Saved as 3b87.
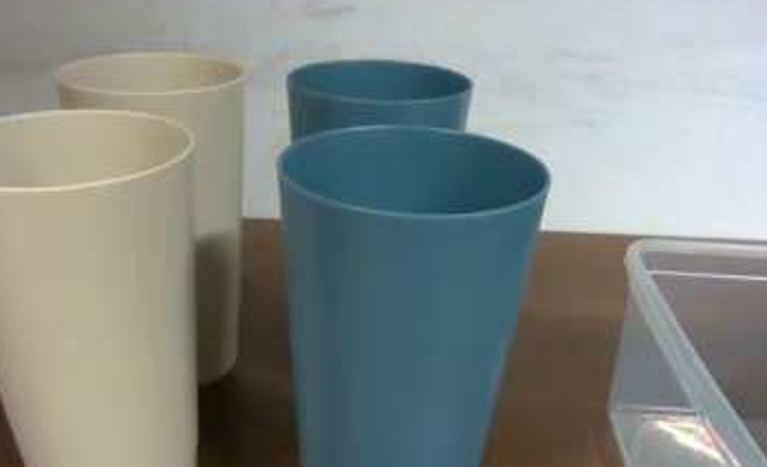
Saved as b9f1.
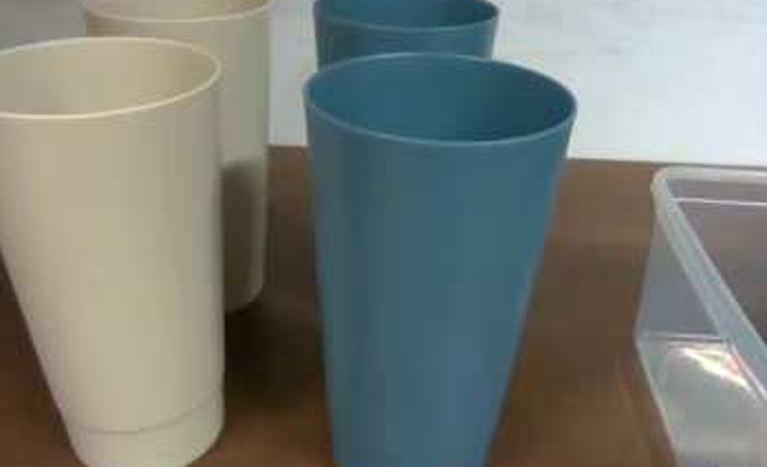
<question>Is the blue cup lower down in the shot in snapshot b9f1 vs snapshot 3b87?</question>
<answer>No.</answer>
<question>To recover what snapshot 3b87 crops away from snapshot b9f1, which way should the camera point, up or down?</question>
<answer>Down.</answer>
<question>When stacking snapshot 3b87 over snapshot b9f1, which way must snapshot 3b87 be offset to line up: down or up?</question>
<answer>Up.</answer>
